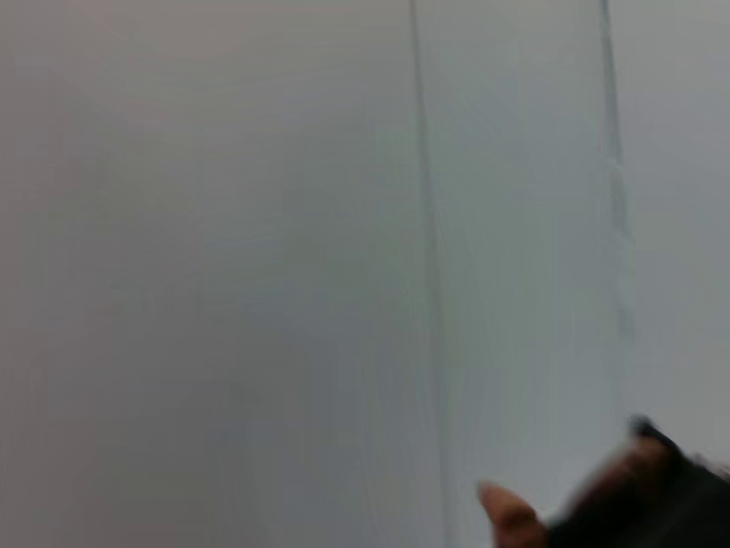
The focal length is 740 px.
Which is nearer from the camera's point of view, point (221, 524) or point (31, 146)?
point (31, 146)

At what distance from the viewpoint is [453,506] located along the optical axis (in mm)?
661

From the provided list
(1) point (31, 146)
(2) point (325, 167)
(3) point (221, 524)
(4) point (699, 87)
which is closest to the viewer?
(1) point (31, 146)

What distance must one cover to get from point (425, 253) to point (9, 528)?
1.251 ft

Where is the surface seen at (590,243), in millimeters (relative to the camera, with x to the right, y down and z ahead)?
(258, -35, 860)

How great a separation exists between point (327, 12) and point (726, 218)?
1.764 feet

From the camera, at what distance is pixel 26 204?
1.312 ft

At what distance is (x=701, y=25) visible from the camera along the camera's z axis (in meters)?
0.860

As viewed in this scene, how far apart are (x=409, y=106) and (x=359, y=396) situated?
0.251 metres

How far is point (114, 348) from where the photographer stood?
43.3 centimetres

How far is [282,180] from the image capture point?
1.743 feet

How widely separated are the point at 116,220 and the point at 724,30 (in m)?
0.722

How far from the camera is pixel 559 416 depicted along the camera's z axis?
0.793m

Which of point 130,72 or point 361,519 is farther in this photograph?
point 361,519

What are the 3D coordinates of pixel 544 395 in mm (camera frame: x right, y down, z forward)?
(184, 125, 773)

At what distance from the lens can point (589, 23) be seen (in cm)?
88.6

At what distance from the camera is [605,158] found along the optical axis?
2.933 ft

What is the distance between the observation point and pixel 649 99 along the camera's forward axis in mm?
901

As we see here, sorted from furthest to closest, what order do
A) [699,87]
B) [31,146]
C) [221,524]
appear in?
[699,87]
[221,524]
[31,146]

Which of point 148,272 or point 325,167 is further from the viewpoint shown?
point 325,167

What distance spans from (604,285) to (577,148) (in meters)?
0.162

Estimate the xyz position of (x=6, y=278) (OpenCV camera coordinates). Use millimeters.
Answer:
(-187, 3, 391)

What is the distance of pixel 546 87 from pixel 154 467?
0.577 meters
